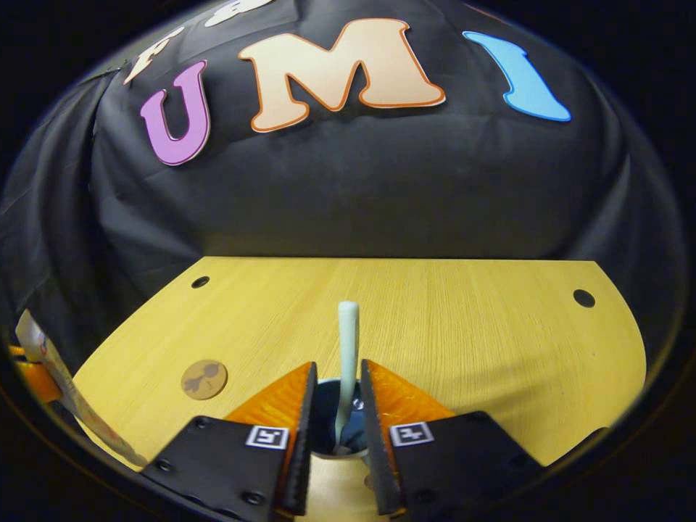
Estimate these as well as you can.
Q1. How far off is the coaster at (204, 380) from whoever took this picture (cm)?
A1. 24.7 cm from the camera.

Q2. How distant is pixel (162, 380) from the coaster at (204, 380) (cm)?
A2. Somewhere around 10.0 cm.

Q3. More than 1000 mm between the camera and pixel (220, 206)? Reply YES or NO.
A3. NO

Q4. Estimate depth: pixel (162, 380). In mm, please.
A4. I'd say 239 mm.

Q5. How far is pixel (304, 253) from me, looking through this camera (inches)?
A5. Looks like 21.5 in.

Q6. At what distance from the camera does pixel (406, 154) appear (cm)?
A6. Looks like 36.3 cm.

